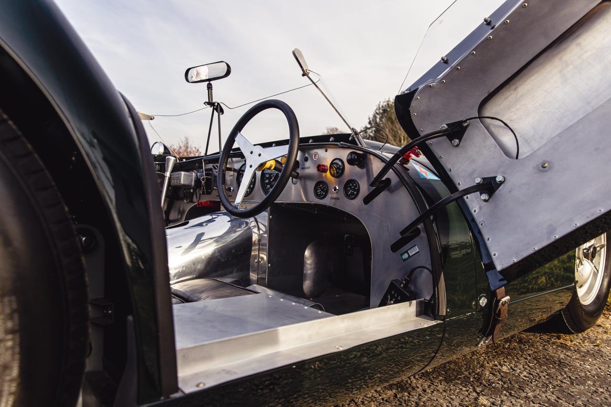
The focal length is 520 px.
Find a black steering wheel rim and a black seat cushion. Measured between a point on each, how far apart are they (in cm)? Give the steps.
Black steering wheel rim: pixel (282, 173), depth ~ 164.5 cm
Black seat cushion: pixel (205, 290), depth ~ 190.4 cm
Gap across the image ~ 50.6 cm
Depth gap = 190.4 - 164.5 = 25.9 cm
Total distance = sqrt(gap across the image**2 + depth gap**2) = sqrt(50.6**2 + 25.9**2) = 56.8 cm
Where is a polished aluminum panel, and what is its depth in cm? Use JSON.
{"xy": [272, 341], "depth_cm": 128.5}
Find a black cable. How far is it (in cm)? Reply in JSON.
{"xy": [506, 126], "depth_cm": 144.9}
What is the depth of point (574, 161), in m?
1.316
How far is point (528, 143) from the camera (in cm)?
141.1
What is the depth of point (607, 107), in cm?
127.8
